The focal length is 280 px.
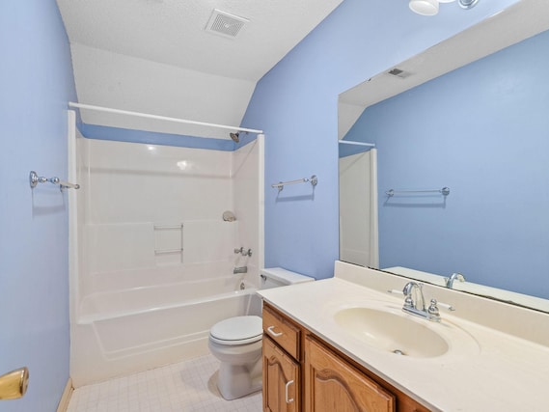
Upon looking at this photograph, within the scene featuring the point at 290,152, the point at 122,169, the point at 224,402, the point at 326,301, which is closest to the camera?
the point at 326,301

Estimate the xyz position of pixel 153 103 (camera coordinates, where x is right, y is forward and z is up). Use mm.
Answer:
(-1167, 2679, 990)

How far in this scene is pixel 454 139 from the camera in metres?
1.13

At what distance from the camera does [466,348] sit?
2.80 feet

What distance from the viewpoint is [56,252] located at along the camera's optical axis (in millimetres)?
1636

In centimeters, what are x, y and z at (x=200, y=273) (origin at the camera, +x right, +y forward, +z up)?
(-81, 303, -74)

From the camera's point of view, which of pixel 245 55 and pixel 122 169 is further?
pixel 122 169

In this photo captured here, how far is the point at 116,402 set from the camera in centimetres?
175

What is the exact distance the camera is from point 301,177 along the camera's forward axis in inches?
80.3

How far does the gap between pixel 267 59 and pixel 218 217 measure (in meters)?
1.79

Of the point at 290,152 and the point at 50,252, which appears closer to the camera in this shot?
the point at 50,252

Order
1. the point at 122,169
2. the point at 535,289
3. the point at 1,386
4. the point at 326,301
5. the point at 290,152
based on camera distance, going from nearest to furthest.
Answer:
the point at 1,386 → the point at 535,289 → the point at 326,301 → the point at 290,152 → the point at 122,169

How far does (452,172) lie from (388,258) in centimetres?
52

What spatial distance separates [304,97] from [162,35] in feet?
3.70

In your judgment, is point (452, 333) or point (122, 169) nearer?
point (452, 333)

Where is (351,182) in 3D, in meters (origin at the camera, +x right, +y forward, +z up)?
(0.46, 1.62, 0.14)

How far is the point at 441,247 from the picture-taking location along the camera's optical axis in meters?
1.19

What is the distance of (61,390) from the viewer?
64.9 inches

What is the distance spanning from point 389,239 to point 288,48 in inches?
65.4

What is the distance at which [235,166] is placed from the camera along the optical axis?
3.26 m

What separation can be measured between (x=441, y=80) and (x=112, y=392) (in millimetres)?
2622

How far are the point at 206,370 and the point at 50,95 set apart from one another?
2074 millimetres

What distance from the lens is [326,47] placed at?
1.79 m
